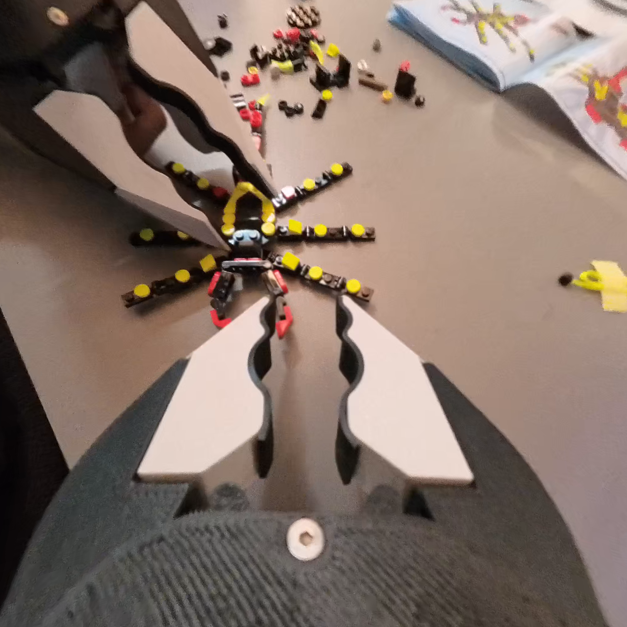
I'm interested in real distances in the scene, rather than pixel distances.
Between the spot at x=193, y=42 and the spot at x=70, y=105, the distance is 2.6 in.
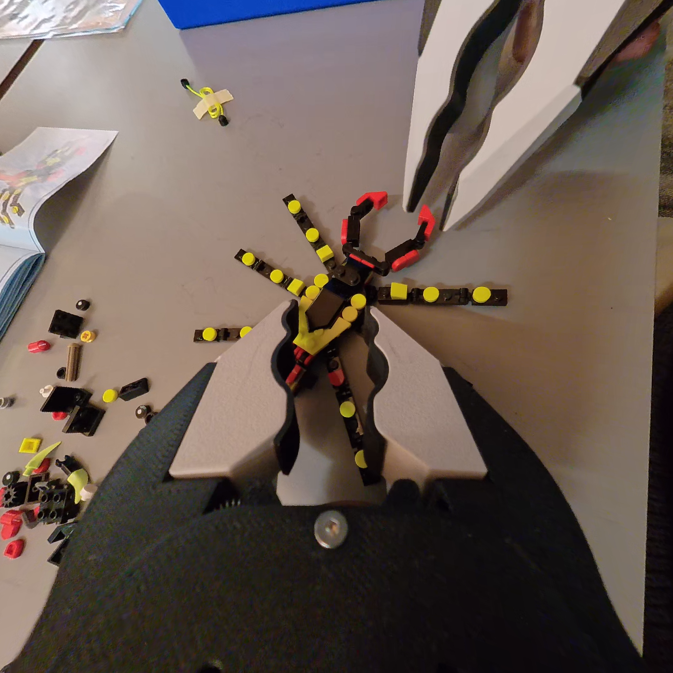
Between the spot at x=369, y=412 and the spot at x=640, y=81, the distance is 10.6 in.
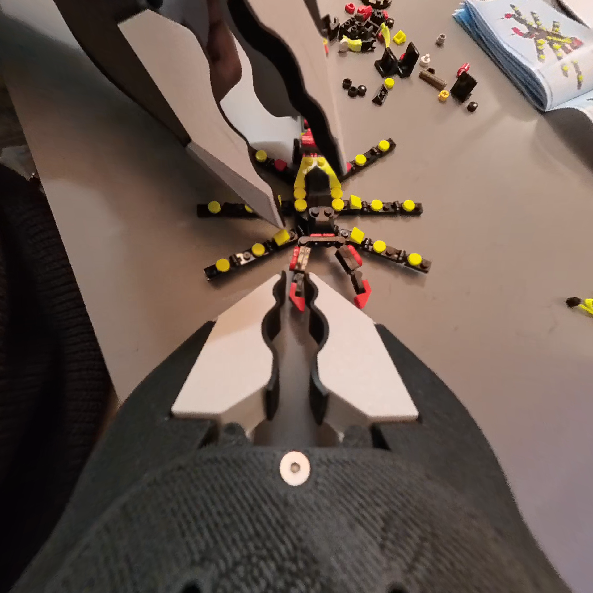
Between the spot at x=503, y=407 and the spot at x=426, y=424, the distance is 5.6 in.
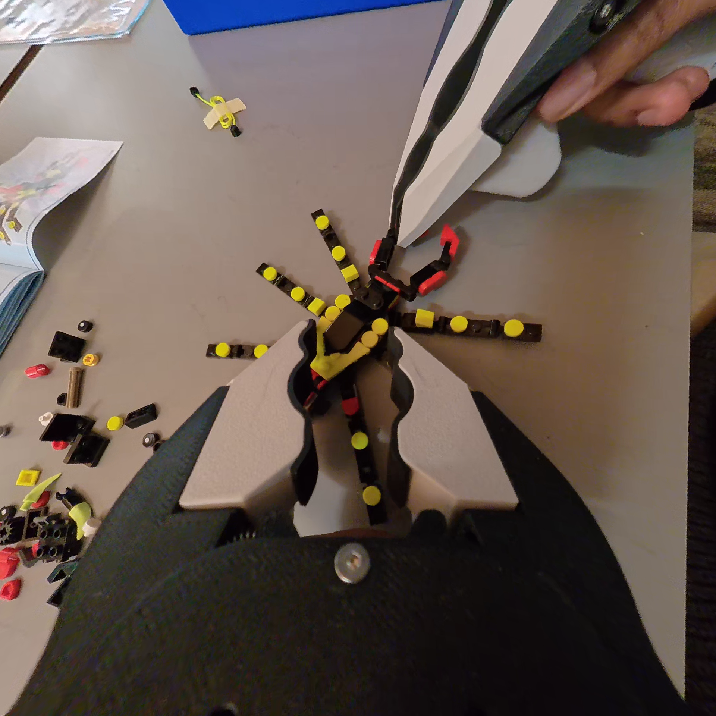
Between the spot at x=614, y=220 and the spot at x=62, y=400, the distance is 13.2 in.
